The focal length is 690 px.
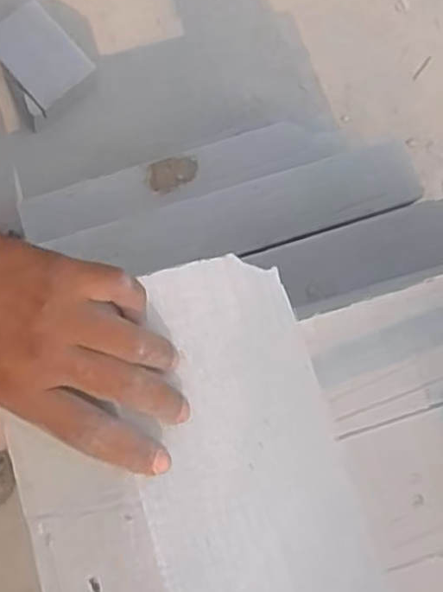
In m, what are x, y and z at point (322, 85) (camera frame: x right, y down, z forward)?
(0.216, -0.451, 1.435)

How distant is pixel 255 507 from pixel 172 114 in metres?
1.098

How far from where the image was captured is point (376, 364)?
0.609m

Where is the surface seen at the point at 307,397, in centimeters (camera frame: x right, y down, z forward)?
(5.8, 6.6, 51.0)

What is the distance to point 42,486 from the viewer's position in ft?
1.401

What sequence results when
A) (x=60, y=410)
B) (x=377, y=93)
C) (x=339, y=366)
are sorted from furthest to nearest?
(x=377, y=93)
(x=339, y=366)
(x=60, y=410)

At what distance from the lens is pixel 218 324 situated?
453 mm

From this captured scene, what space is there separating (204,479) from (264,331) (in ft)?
0.393

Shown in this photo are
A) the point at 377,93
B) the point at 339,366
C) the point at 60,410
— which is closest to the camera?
the point at 60,410

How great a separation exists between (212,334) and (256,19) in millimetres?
1171

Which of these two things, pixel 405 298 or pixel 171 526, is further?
pixel 405 298

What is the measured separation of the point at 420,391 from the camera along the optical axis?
0.616 meters

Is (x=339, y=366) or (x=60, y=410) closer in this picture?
(x=60, y=410)

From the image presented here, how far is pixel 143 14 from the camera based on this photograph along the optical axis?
1390mm

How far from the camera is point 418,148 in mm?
1473

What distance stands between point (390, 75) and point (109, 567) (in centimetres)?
132.4

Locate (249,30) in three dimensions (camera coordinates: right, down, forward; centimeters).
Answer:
(6.4, -57.6, 143.0)

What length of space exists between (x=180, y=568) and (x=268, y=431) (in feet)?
0.356

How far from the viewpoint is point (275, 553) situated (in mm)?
434

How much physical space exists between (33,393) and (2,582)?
1.111 metres

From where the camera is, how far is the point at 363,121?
1.462 metres

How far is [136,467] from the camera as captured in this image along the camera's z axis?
36.3cm

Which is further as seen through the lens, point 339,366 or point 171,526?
point 339,366
